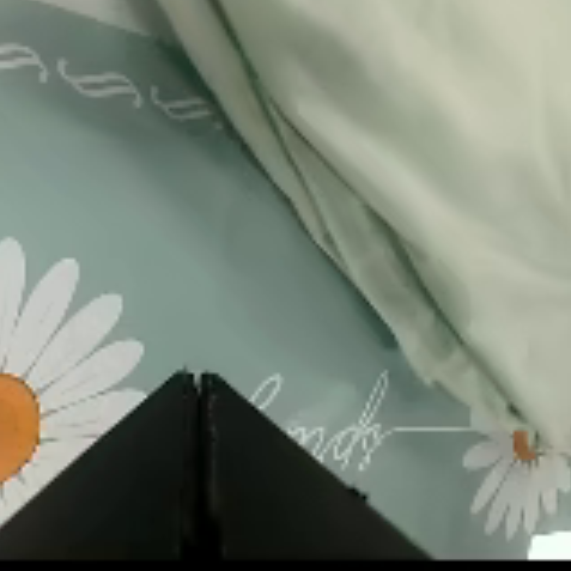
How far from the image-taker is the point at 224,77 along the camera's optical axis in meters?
0.283

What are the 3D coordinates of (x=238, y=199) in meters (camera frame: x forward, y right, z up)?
(0.312, -0.017, 0.031)

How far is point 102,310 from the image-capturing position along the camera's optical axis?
280 mm

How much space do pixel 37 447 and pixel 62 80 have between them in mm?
116

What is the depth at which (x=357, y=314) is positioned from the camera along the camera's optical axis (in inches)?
14.27

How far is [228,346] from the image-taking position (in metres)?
0.318

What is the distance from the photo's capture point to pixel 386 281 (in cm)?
34.7

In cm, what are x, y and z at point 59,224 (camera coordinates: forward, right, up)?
(26.5, -7.1, 1.9)

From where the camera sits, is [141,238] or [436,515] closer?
[141,238]

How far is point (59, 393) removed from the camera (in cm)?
27.4

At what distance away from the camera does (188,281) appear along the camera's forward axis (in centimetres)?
30.2

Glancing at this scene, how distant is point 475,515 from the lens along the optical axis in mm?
440

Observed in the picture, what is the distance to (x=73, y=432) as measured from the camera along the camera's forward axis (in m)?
0.279

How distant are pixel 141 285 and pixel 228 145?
0.059 meters

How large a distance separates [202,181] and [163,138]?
22mm

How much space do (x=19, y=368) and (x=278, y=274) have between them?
10.8cm

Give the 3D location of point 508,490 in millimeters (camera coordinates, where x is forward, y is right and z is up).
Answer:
(457, 114, -106)

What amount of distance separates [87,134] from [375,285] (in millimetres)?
134

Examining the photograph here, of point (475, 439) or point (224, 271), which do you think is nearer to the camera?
point (224, 271)
